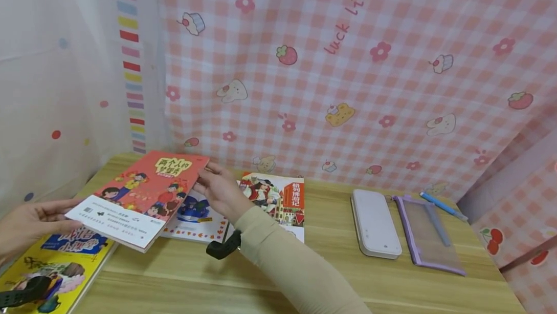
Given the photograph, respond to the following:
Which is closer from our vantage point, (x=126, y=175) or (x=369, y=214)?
(x=126, y=175)

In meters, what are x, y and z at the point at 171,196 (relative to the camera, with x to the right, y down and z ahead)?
(-0.211, 0.086, 0.504)

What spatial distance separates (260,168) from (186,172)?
0.25 meters

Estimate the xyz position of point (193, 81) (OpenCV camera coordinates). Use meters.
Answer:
(-0.178, -0.177, 0.541)

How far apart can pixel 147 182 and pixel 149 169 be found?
0.04m

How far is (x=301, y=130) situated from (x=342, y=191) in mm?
246

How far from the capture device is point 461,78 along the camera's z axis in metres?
0.55

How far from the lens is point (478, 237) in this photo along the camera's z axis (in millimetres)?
656

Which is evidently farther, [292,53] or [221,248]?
[292,53]

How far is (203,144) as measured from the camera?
69.9cm

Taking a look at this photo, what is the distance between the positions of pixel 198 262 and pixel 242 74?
44.0 cm

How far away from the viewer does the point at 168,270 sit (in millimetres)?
486

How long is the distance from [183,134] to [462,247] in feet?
2.48

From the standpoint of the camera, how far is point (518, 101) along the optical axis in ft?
1.79

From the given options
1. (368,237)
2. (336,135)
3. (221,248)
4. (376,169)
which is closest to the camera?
(221,248)

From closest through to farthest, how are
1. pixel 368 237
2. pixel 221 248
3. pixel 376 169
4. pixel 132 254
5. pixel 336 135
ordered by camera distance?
pixel 221 248 < pixel 132 254 < pixel 368 237 < pixel 336 135 < pixel 376 169

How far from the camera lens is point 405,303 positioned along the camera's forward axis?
0.50 m

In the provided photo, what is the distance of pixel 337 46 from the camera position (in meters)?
0.51

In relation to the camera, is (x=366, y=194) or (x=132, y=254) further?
(x=366, y=194)

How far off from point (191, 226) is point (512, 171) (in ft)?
2.59

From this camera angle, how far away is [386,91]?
22.19 inches

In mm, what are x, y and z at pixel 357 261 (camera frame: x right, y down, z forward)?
(175, 257, 565)

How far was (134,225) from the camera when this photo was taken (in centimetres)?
45.3
